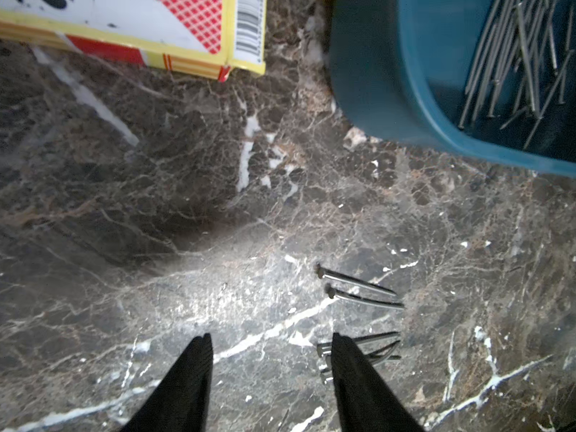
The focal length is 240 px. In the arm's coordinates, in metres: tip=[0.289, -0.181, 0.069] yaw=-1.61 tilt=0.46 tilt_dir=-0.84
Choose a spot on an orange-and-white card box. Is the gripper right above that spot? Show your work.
Orange-and-white card box: at (121, 30)
Spot straight below the gripper: (243, 286)
Offset right in the image ≈ -0.049 m
Offset up in the image ≈ 0.113 m
Image right, in the arm's axes = (cos(yaw), sin(yaw)) = (cos(-1.61), sin(-1.61)) = (-0.039, -0.999)
Image up, in the arm's axes = (-sin(yaw), cos(yaw)) = (0.999, -0.039)
Move = offset right × image right + offset up × image up = -0.049 × (-0.039, -0.999) + 0.113 × (0.999, -0.039) = (0.115, 0.045) m
Goal = tip + move = (0.289, -0.181) + (0.115, 0.045) = (0.404, -0.136) m
Distance to move = √(0.115² + 0.045²) = 0.123 m
Lined up (within 0.02 m)? 0.123 ≥ 0.02, so no
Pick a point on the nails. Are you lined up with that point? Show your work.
Nails: at (517, 56)
Spot straight below the gripper: (243, 286)
Offset right in the image ≈ 0.204 m
Offset up in the image ≈ 0.140 m
Image right, in the arm's axes = (cos(yaw), sin(yaw)) = (cos(-1.61), sin(-1.61)) = (-0.039, -0.999)
Image up, in the arm's axes = (-sin(yaw), cos(yaw)) = (0.999, -0.039)
Move = offset right × image right + offset up × image up = 0.204 × (-0.039, -0.999) + 0.140 × (0.999, -0.039) = (0.132, -0.209) m
Goal = tip + move = (0.289, -0.181) + (0.132, -0.209) = (0.421, -0.390) m
Distance to move = √(0.132² + (-0.209)²) = 0.247 m
Lined up (within 0.02 m)? 0.247 ≥ 0.02, so no
